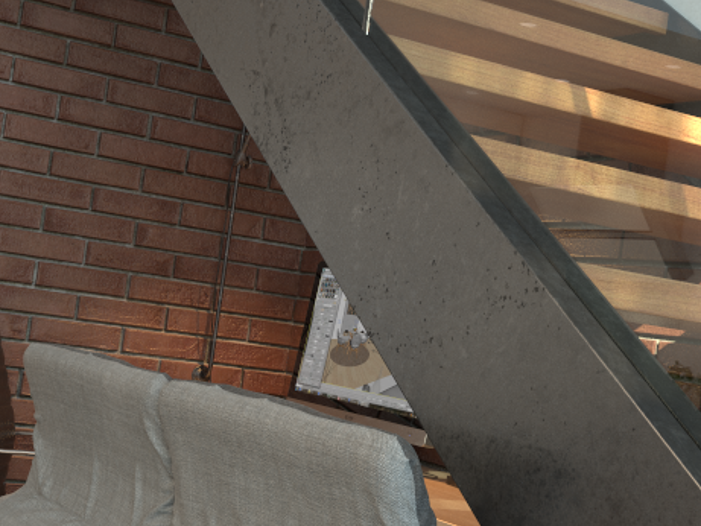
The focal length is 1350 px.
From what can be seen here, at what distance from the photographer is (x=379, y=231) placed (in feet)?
6.14

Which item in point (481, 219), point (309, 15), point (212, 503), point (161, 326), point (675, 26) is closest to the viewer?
point (675, 26)

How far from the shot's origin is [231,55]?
7.68 feet

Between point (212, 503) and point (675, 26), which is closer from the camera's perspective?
point (675, 26)

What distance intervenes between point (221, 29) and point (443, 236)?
2.72 ft

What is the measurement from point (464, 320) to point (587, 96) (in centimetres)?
31

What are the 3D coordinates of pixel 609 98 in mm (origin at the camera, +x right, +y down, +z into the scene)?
(298, -191, 1586)

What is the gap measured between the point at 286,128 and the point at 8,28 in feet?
6.64

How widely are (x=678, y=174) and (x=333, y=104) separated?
0.68 m

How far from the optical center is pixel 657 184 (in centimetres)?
150

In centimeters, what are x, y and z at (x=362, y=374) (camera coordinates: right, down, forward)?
(3, 31, 372)

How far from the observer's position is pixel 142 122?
413 cm

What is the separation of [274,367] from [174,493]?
7.63 feet

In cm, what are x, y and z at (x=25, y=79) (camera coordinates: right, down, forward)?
(-96, -54, 392)

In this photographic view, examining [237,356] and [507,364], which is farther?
[237,356]

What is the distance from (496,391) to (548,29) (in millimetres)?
456

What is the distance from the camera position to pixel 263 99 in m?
2.22

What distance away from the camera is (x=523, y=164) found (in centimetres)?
170

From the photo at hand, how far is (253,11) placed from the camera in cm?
229

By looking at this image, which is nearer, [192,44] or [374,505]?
[374,505]

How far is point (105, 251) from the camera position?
4077 millimetres

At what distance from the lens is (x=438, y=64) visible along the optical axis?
1.89 m

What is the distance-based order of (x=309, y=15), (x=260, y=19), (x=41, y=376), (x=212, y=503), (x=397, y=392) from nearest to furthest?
1. (x=212, y=503)
2. (x=309, y=15)
3. (x=260, y=19)
4. (x=41, y=376)
5. (x=397, y=392)
